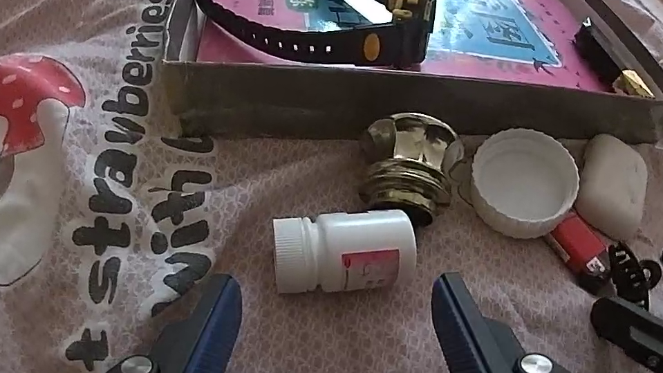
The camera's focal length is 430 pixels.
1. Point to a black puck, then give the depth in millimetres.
I don't see any black puck in this image.
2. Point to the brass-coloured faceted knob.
(410,167)
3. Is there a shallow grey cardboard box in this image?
yes
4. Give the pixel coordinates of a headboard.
This image doesn't seem to have a headboard in it.
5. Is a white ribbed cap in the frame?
yes
